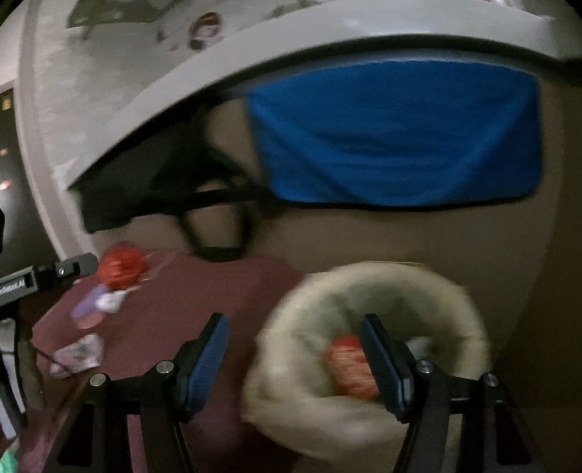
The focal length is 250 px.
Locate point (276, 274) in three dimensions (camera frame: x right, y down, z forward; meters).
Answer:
(-0.022, 0.058, 0.374)

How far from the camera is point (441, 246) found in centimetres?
27.6

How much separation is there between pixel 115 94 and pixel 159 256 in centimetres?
95.6

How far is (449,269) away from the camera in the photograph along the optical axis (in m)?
0.28

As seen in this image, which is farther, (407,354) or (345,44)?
(345,44)

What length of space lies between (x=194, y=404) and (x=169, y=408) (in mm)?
12

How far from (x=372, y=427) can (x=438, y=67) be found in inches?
12.96

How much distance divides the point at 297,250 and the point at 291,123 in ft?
0.62

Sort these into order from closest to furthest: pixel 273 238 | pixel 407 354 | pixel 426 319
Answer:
1. pixel 407 354
2. pixel 426 319
3. pixel 273 238

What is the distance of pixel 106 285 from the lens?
0.39 metres

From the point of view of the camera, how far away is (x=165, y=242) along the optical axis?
0.52 m

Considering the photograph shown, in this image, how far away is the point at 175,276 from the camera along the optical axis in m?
0.42

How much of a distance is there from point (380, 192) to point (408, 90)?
0.12m

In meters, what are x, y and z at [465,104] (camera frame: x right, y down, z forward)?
(0.178, -0.139, 0.179)

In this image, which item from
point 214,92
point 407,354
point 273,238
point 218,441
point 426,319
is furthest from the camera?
point 273,238

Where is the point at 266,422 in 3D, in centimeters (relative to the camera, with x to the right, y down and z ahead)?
(-2.3, 17.2, 18.1)

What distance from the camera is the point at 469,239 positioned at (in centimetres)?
25.5

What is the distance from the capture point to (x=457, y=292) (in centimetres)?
22.7

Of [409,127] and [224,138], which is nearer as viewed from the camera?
[409,127]

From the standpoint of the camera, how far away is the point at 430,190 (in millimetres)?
243

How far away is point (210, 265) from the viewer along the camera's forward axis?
1.387 ft

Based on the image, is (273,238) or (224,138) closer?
(224,138)

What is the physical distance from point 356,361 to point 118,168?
58.4cm
